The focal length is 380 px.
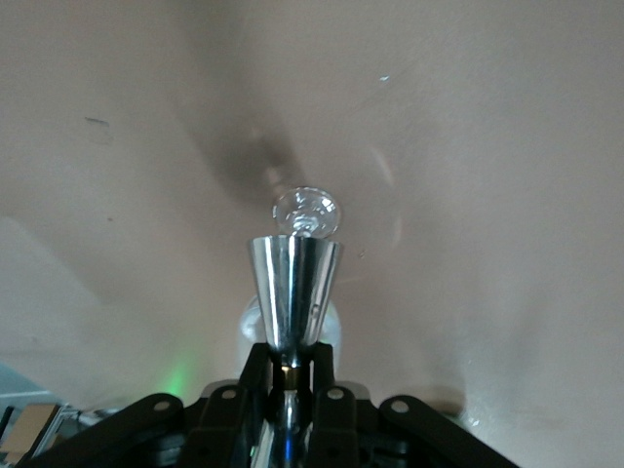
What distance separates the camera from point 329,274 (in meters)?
0.144

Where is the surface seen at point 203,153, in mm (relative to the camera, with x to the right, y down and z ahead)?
(-101, -77, 341)

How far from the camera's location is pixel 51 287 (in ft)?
1.644

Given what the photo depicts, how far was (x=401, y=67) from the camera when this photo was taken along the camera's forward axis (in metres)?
0.277

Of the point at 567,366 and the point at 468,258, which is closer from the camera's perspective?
the point at 468,258

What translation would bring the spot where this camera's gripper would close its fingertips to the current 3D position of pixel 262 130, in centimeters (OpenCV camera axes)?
(-3.4, -15.4, 15.7)

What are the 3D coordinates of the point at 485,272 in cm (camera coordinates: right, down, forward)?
(19.0, 3.8, 42.2)

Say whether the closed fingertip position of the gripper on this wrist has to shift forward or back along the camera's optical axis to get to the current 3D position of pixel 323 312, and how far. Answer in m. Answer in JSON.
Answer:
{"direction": "back", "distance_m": 0.018}

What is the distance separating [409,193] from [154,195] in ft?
0.827

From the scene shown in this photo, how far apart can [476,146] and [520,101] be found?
0.149ft

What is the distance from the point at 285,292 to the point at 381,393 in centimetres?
58.1

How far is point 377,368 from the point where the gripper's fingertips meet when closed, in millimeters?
458

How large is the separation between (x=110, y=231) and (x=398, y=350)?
1.344ft

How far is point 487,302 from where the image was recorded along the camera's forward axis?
0.458m

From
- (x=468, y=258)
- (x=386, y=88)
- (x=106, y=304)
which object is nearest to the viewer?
(x=386, y=88)

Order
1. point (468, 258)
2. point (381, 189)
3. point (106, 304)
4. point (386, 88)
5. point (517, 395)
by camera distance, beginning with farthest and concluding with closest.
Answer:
1. point (517, 395)
2. point (106, 304)
3. point (468, 258)
4. point (381, 189)
5. point (386, 88)

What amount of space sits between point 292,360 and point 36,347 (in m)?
0.676

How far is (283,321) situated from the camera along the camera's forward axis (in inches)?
5.52

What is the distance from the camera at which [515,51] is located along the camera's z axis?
0.264 meters

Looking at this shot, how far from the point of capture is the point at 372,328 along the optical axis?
513 mm

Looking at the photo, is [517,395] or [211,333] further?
[517,395]

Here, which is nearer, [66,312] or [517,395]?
[66,312]

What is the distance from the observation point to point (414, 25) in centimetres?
25.8

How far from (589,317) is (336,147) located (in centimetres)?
39.1

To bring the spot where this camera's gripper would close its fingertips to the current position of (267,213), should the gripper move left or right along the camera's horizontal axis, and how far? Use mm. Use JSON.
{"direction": "left", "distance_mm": 38}

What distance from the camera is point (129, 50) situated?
283 mm

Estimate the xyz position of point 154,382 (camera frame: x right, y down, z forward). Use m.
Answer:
(-0.294, 0.264, 0.686)
